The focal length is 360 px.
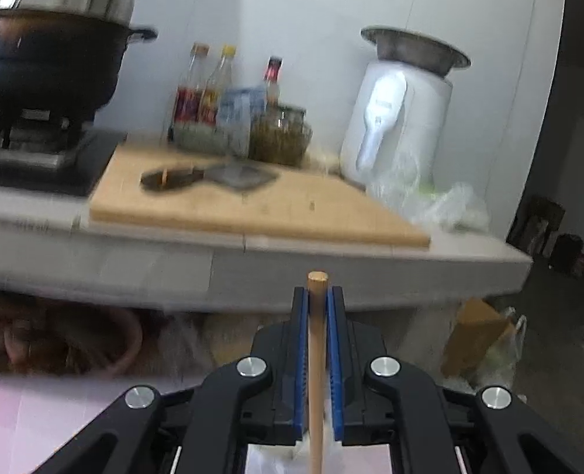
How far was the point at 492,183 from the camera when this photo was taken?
1280mm

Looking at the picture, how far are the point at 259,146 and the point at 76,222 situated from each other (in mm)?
455

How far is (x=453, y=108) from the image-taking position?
107.1 centimetres

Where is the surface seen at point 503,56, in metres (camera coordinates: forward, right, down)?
(1.050, 0.788, -0.671)

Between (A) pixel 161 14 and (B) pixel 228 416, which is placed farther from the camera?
(A) pixel 161 14

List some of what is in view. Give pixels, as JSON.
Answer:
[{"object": "pink table", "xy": [18, 429]}, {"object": "single chopstick", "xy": [316, 400]}]

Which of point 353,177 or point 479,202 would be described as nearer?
point 479,202

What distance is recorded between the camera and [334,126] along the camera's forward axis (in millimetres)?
956

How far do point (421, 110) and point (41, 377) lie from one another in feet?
2.896

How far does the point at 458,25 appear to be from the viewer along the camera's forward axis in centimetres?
94.4

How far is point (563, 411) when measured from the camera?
1.256 metres

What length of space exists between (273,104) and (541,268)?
4.139 m

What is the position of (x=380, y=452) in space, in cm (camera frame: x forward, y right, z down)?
(48.2, 13.1, 34.5)

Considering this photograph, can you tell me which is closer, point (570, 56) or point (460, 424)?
point (460, 424)

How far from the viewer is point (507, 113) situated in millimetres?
1166

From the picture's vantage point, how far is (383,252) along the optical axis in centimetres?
45.1

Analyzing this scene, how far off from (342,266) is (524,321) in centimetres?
132.9

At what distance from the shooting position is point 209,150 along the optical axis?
64.2 centimetres
